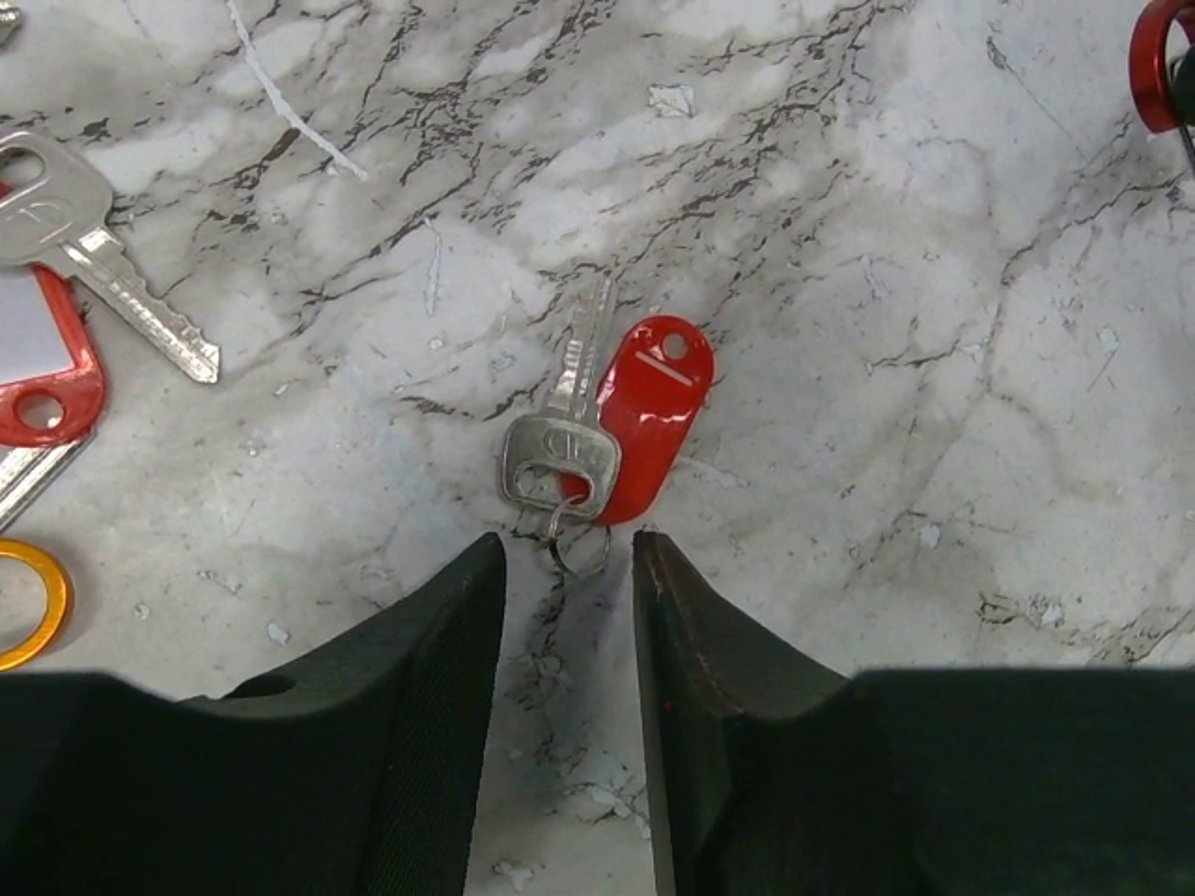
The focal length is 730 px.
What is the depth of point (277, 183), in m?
0.142
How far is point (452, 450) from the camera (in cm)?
15.1
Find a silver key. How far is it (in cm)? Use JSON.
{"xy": [94, 254], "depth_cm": 13.0}
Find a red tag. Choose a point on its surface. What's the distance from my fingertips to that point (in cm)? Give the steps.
Where the fingertips would meet: pixel (568, 549), depth ≈ 14.9 cm
Red tag: pixel (38, 357), depth ≈ 12.7 cm
Ahead = object depth − fingertip depth = 12.7 − 14.9 = -2.2 cm
Right of the fingertips ≈ -9.2 cm
Down from the fingertips ≈ -3.6 cm
Distance = √(ahead² + right² + down²) = √((-2.2)² + (-9.2)² + (-3.6)²) = 10.1 cm
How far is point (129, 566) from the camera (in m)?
0.133
